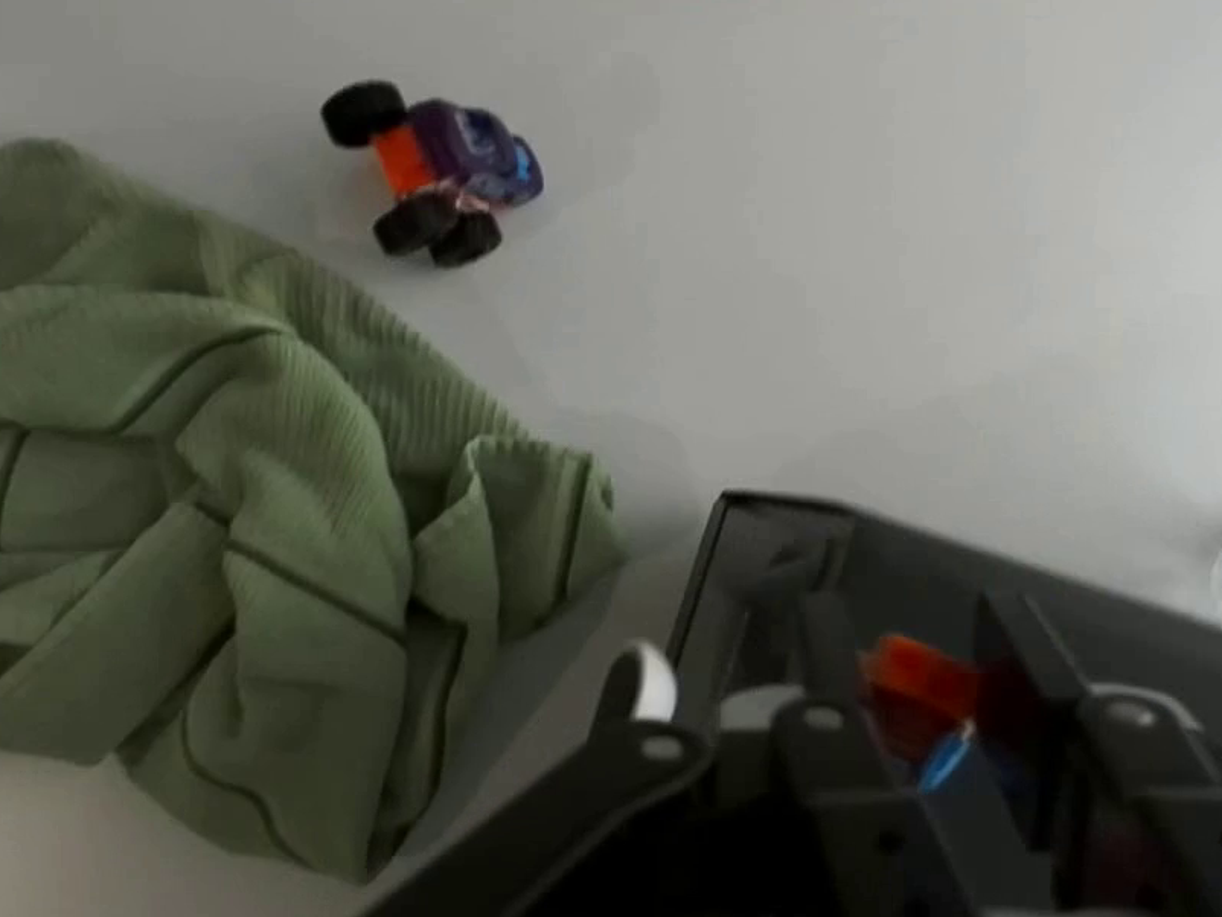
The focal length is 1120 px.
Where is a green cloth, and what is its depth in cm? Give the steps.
Position in the image: (191, 529)
Endpoints: (6, 748), (246, 230)
Size in pixels = √((246 - 6)² + (748 - 230)²) = 571 px
Real size ≈ 20.3 cm
Depth = focal length × real size / size in pixels = 1120 × 20.3 / 571 = 39.8 cm
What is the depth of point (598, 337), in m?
0.436
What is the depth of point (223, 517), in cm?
39.4
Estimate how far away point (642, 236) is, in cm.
43.5
